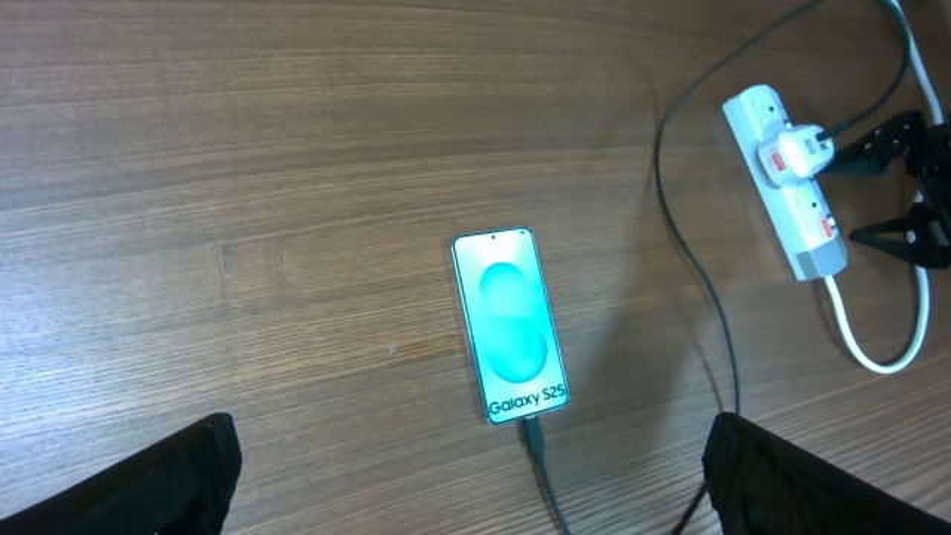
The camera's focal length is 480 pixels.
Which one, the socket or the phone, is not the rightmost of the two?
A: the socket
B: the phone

B

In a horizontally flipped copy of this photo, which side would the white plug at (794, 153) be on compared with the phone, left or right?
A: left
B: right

A

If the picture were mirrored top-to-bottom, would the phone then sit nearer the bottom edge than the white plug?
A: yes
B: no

B

